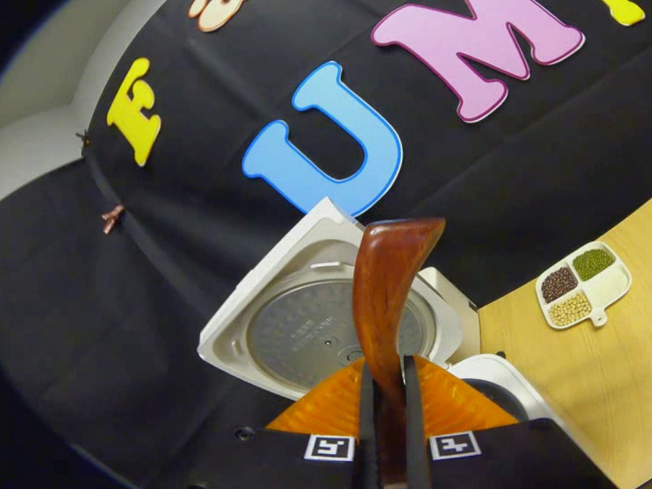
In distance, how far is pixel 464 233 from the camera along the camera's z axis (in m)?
0.557

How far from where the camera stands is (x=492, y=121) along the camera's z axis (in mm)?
413

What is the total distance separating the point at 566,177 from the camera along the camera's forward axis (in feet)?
1.303

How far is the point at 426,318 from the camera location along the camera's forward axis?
0.883 ft

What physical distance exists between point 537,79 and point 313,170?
1.655 feet

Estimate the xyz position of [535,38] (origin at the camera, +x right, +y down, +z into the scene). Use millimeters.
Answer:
(350, -427, 280)

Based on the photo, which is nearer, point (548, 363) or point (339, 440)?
point (339, 440)

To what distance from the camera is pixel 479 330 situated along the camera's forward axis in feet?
1.525

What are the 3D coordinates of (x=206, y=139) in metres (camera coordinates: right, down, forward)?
(-0.324, -0.294, 0.656)

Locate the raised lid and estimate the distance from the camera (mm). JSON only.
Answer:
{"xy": [313, 330], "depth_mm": 282}

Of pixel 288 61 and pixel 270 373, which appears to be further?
pixel 288 61

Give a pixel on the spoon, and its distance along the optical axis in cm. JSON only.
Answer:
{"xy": [386, 285], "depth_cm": 10.1}

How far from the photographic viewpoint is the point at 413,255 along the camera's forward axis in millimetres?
98

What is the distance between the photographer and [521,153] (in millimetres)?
419

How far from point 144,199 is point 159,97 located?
1.126ft

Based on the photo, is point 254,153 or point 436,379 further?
point 254,153

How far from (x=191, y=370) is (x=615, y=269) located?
1263mm

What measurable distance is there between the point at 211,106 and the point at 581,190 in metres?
0.887

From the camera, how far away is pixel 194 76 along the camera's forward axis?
599mm
